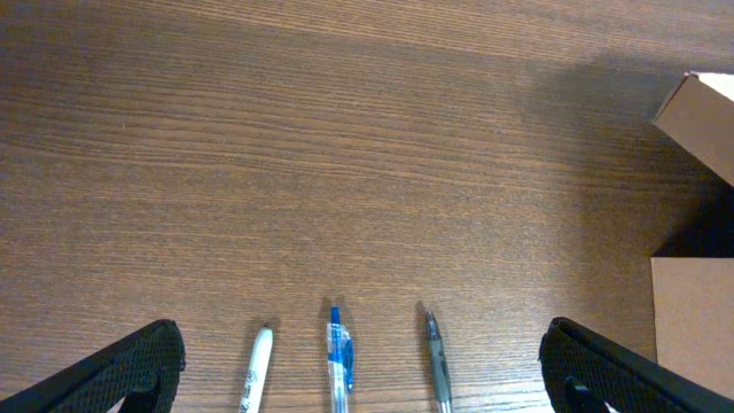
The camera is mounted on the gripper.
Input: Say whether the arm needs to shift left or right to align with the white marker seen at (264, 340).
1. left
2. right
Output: 1
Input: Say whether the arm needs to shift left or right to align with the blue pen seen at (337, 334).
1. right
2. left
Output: 2
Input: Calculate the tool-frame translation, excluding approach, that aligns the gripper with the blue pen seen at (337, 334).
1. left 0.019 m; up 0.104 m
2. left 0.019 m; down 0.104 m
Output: 2
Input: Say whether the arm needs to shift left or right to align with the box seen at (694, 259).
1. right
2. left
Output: 1
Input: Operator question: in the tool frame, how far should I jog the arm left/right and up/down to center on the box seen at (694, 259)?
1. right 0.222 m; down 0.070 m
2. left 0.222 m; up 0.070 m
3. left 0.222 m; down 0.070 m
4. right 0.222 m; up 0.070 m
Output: 1
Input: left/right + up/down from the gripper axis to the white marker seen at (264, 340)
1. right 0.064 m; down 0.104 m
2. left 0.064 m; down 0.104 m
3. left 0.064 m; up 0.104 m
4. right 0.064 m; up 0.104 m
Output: 2
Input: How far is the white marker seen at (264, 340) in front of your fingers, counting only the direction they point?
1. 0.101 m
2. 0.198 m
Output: 1
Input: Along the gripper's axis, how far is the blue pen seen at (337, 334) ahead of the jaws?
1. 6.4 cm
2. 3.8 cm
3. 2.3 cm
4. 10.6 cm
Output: 4
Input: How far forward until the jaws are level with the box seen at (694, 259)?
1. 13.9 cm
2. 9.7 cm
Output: 1
